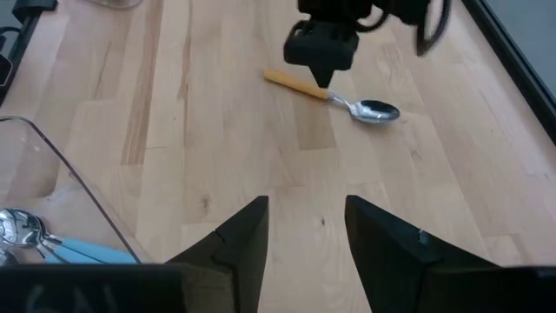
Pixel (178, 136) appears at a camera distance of 35 centimeters.
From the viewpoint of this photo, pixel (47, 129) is 34 centimeters away.
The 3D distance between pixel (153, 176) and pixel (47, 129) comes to 15 centimeters.
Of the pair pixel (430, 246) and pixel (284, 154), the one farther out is pixel (284, 154).
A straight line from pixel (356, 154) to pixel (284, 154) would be 9 centimeters long.
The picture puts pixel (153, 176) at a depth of 32 centimeters.
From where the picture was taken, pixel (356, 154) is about 35 centimeters away.
